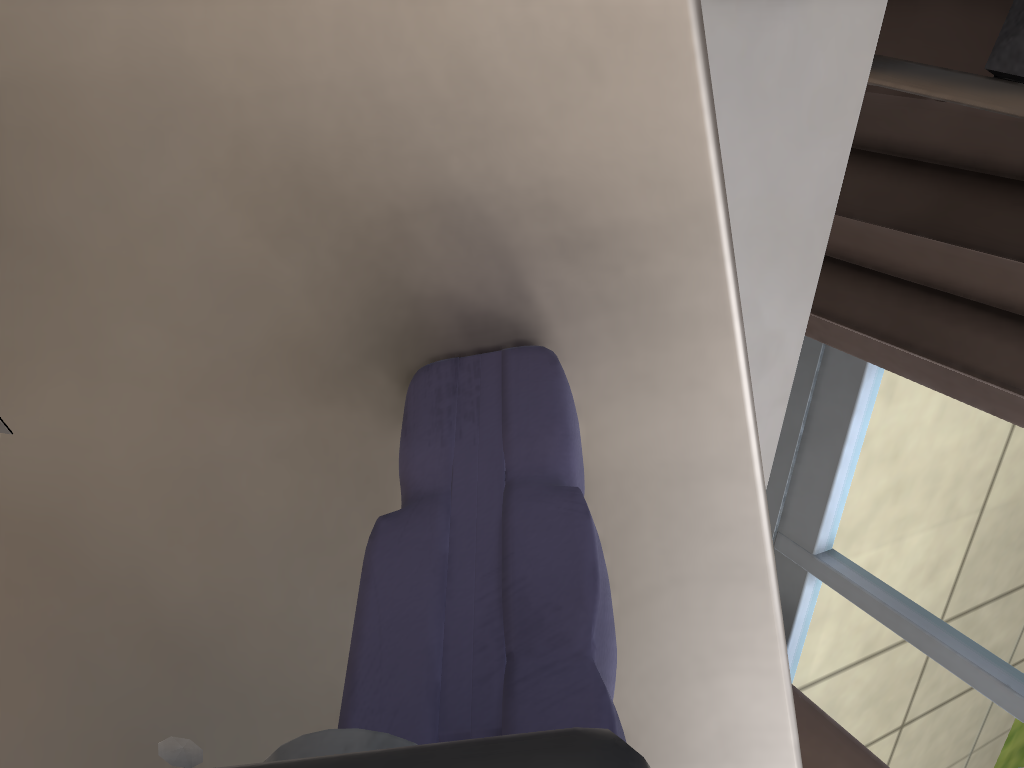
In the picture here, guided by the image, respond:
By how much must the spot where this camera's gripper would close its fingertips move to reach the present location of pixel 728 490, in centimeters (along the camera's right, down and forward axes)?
(3.7, 1.6, 1.5)

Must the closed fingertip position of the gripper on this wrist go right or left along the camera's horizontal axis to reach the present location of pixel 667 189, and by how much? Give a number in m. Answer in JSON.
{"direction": "right", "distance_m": 0.021}

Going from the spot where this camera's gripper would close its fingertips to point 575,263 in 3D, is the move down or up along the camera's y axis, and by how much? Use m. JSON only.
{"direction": "up", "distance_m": 0.017}

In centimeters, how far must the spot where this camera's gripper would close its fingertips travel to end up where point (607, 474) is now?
2.4

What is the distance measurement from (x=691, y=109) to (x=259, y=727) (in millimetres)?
144

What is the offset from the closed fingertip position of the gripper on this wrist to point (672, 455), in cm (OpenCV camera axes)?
(2.7, 1.0, 1.0)

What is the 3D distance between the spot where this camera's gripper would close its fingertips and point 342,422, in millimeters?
25

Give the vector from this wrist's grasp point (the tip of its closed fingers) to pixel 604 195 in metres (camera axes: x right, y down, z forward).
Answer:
(0.013, -0.025, -0.015)

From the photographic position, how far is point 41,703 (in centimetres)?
16.0

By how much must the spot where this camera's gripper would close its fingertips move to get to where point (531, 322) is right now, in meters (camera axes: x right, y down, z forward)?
(0.004, -0.010, -0.005)

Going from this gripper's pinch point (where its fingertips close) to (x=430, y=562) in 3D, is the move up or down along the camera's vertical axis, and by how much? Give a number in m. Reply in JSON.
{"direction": "down", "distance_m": 0.018}

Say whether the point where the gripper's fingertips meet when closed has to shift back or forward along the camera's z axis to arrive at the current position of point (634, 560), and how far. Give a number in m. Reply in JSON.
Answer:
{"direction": "forward", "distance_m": 0.023}

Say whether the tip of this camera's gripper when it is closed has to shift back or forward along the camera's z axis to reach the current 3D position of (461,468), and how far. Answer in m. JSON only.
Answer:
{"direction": "back", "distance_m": 0.021}

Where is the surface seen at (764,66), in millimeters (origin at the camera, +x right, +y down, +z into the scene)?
(88, -111, 285)

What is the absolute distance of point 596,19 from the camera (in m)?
0.091

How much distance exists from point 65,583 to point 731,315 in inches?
4.69

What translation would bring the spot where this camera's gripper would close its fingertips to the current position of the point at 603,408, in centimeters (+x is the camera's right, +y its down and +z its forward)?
(1.5, 0.2, 0.4)

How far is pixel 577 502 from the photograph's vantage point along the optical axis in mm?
90

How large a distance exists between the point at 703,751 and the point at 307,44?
0.160 meters

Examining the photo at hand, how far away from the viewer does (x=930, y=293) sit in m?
0.980
